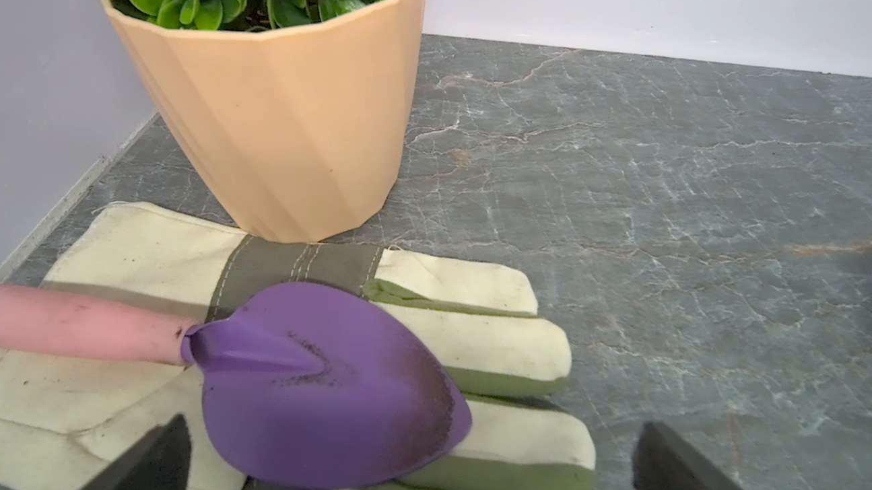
i'm wondering: would 5 centimetres forward leave the fingertips short of the potted plant at (x=263, y=41)? Answer yes or no. Answer: Yes.
Determine whether the gripper fingers lie to the left or right of the potted plant at (x=263, y=41) in image coordinates. Answer: Right.
Which way in the frame, right or left, does the purple trowel at (x=327, y=391) need to be nudged to align with the gripper? Answer: Right.
To get to the purple trowel at (x=327, y=391), what vertical direction in the photo does the potted plant at (x=263, y=41) need to move in? Answer: Down.
